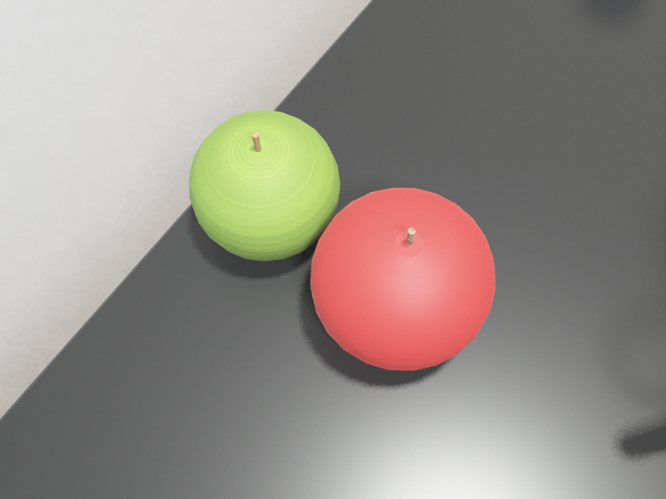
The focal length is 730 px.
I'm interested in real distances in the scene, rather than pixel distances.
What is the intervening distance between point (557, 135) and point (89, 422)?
0.242 m

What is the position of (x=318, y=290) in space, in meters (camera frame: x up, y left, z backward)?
(-0.015, 0.005, -0.264)

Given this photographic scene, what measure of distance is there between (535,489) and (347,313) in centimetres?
10.3

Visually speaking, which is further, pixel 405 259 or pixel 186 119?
pixel 186 119

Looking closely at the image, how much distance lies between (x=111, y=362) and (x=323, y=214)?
0.107 meters

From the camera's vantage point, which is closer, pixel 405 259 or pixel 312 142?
pixel 405 259

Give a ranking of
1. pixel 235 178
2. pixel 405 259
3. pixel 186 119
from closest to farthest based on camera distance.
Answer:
pixel 405 259 → pixel 235 178 → pixel 186 119

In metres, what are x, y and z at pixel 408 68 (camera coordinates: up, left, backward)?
(0.089, -0.037, -0.358)

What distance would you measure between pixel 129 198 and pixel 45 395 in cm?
71.2

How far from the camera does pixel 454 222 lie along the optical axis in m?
0.257

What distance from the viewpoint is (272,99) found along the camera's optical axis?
1.184 meters

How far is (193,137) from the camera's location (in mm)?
1033

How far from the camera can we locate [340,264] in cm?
25.4

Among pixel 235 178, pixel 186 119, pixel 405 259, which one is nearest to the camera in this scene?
pixel 405 259

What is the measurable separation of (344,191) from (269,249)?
6.1cm

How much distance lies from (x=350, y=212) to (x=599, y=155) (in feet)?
0.463

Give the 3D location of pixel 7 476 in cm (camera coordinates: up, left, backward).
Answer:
(-8.8, 12.5, -28.1)

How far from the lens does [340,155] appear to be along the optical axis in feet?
1.110

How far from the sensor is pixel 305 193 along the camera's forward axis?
10.83 inches

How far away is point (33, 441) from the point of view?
0.286 meters

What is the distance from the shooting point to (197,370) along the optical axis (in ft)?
0.975

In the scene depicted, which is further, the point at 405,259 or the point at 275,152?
the point at 275,152

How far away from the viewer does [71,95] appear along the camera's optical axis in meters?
0.765
